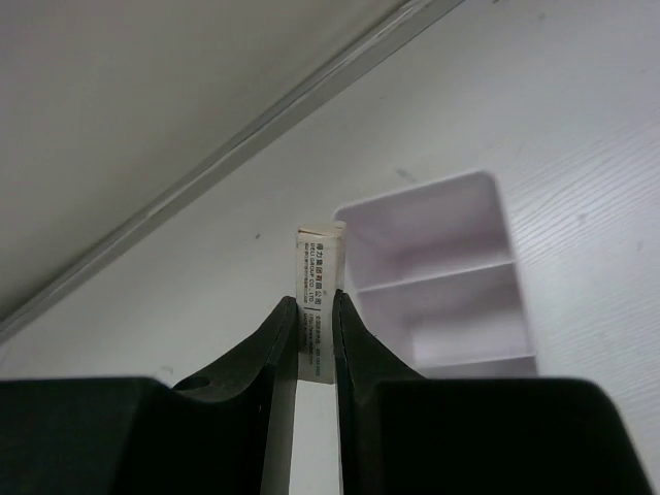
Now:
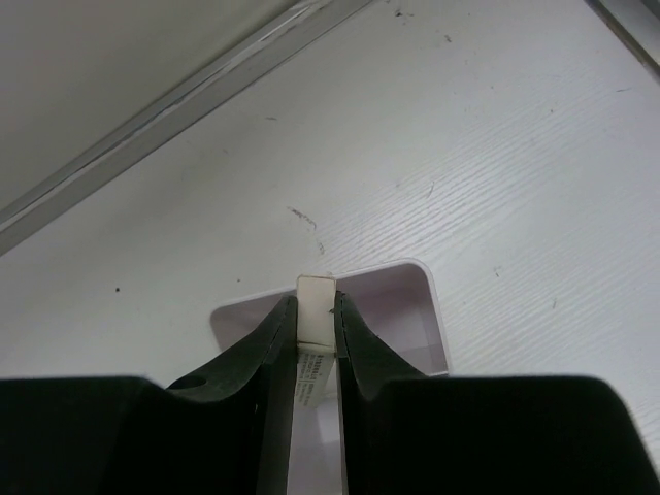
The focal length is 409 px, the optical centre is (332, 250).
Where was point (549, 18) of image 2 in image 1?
out of view
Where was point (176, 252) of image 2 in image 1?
[304, 207]
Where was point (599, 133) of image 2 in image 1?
out of view
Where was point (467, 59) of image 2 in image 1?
[560, 33]
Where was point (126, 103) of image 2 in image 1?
[269, 95]
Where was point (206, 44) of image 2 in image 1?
[332, 44]
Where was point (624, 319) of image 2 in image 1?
out of view
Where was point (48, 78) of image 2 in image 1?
[220, 76]
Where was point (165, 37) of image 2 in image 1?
[302, 40]
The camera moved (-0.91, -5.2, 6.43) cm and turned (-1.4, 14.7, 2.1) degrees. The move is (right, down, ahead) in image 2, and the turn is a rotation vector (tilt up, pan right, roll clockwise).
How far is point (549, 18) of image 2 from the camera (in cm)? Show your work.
Same point in image 1: out of view, so can't triangulate
Estimated depth ≈ 30.0 cm
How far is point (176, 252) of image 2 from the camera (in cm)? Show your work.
Same point in image 1: (304, 207)
Lens distortion: small
Without the rotation = (304, 207) rotated by (1.4, -14.7, -2.1) degrees = (192, 197)
Shift in y = 197 − 252 = -55 px
Pixels from centre = 197 − 250 = -53 px
Depth = (focal length × move down − pixels from centre × move ahead) / shift = (409 × (-5.2) − (-53) × 6.43) / (-55) = (-2126.8 − (-340.79)) / (-55) = -1786.01 / (-55) = 32.5 cm
